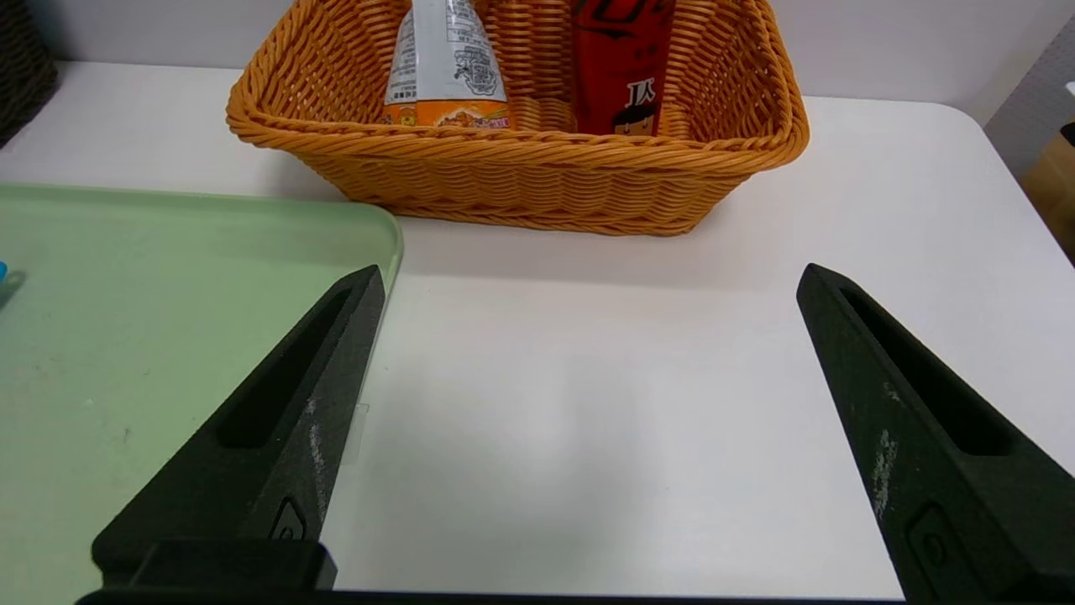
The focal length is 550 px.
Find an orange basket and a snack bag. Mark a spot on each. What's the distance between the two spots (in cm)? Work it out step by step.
Orange basket: pixel (542, 177), depth: about 28.5 cm
Snack bag: pixel (446, 82), depth: about 29.8 cm
Gap across the image: about 7.6 cm
Depth gap = 29.8 - 28.5 = 1.3 cm
Straight-line distance = sqrt(gap across the image^2 + depth gap^2) = sqrt(7.6^2 + 1.3^2) = 7.7 cm
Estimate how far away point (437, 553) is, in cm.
22.9
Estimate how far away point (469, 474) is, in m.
0.250
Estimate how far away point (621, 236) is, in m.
0.343
